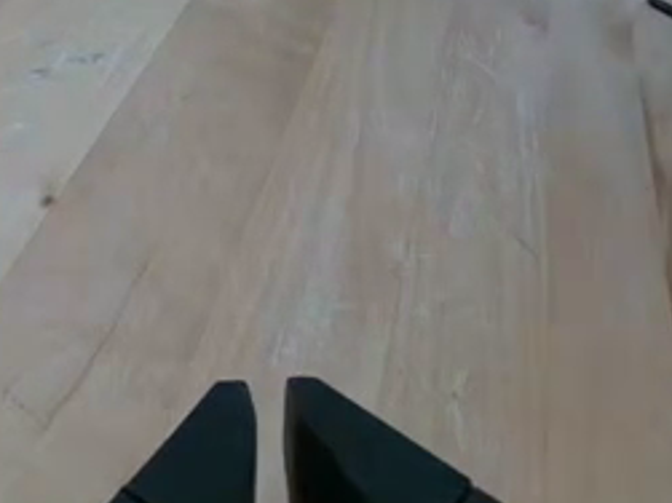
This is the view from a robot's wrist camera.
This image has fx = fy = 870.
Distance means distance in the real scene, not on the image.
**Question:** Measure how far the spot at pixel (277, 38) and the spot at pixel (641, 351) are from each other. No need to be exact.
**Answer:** 16 cm

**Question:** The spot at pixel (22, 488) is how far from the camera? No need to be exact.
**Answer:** 16 cm

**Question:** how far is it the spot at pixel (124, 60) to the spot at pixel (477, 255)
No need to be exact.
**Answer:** 12 cm

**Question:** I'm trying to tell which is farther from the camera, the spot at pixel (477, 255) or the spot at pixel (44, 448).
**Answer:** the spot at pixel (477, 255)

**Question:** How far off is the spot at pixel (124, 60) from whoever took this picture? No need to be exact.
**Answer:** 26 cm

